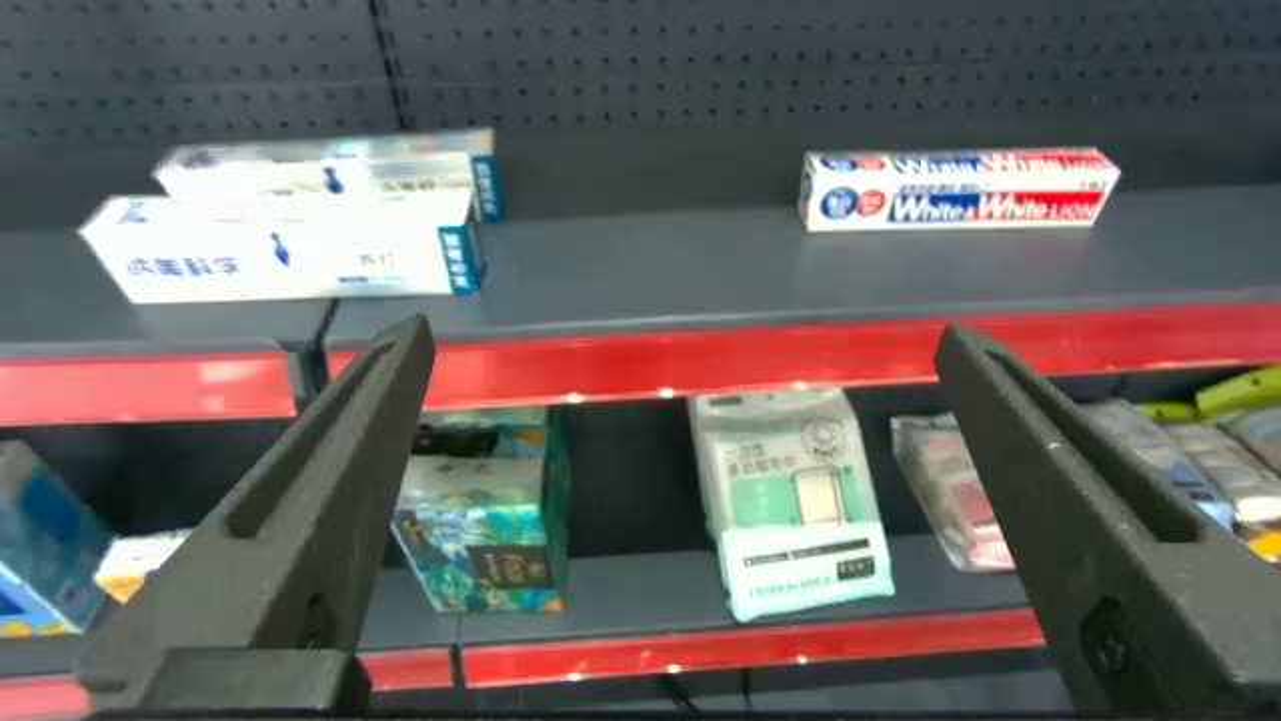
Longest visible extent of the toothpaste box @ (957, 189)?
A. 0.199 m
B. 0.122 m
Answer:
A
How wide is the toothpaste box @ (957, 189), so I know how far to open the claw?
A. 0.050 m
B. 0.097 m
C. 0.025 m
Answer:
A
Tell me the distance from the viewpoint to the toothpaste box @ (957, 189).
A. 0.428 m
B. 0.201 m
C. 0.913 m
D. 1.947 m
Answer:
A
